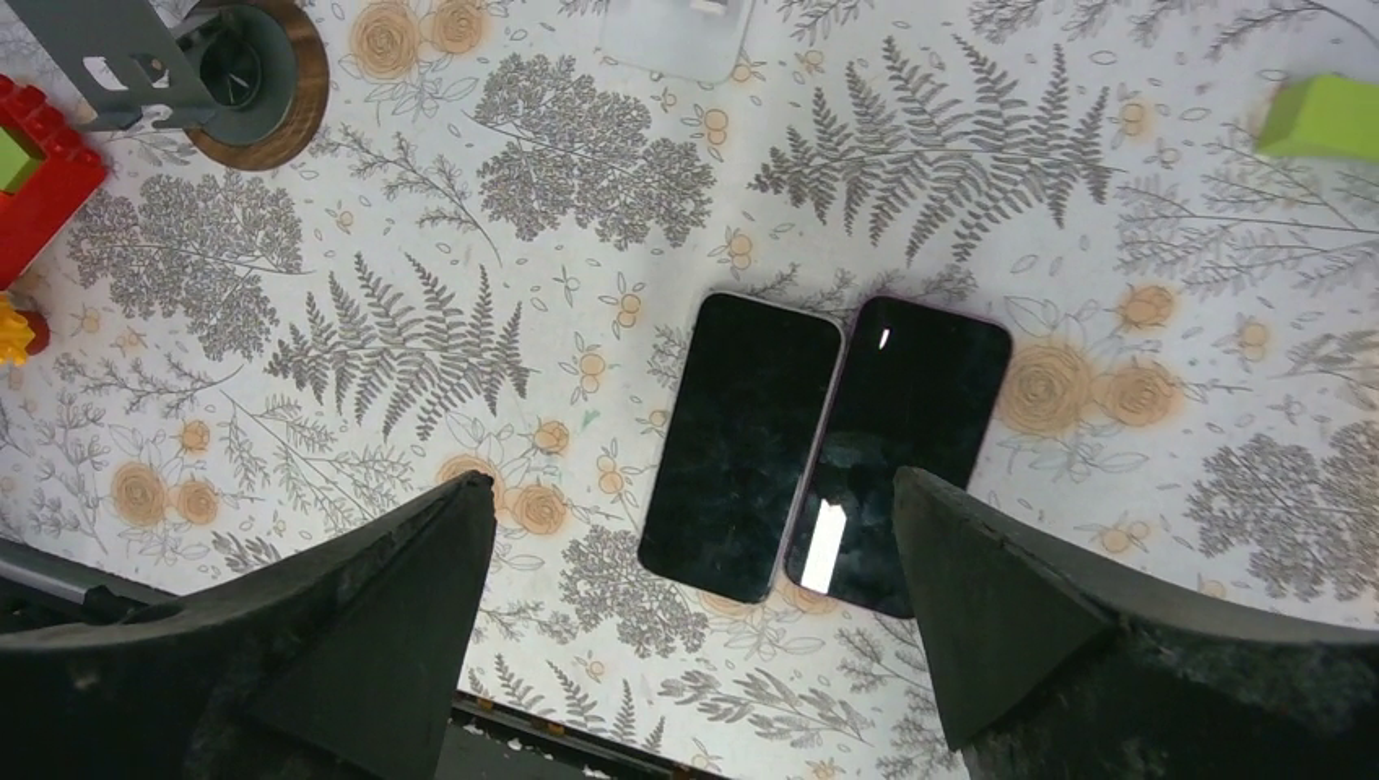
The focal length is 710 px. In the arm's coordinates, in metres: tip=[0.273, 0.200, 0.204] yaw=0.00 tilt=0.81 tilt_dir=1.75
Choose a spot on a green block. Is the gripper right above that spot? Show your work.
Green block: pixel (1324, 112)
Where the gripper would land: (769, 404)
Gap right in the picture ≈ 0.214 m
Gap up in the picture ≈ 0.117 m
Picture right, in the arm's axes = (cos(yaw), sin(yaw)) = (cos(0.00), sin(0.00)) = (1.000, 0.000)
Picture up, in the arm's axes = (-sin(yaw), cos(yaw)) = (0.000, 1.000)
Move = gap right × picture right + gap up × picture up = 0.214 × (1.000, 0.000) + 0.117 × (0.000, 1.000) = (0.214, 0.117) m
Target = tip + move = (0.273, 0.200) + (0.214, 0.117) = (0.487, 0.317) m
Distance to move = √(0.214² + 0.117²) = 0.244 m
Lined up (within 0.02 m)? 0.244 ≥ 0.02, so no
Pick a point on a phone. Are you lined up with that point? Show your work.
Phone: pixel (763, 350)
Where the gripper would land: (769, 404)
Gap right in the picture ≈ -0.003 m
Gap up in the picture ≈ 0.025 m
Picture right, in the arm's axes = (cos(yaw), sin(yaw)) = (cos(0.00), sin(0.00)) = (1.000, 0.000)
Picture up, in the arm's axes = (-sin(yaw), cos(yaw)) = (0.000, 1.000)
Move = gap right × picture right + gap up × picture up = -0.003 × (1.000, 0.000) + 0.025 × (0.000, 1.000) = (-0.003, 0.025) m
Target = tip + move = (0.273, 0.200) + (-0.003, 0.025) = (0.270, 0.225) m
Distance to move = √((-0.003)² + 0.025²) = 0.025 m
Lined up (within 0.02 m)? 0.025 ≥ 0.02, so no
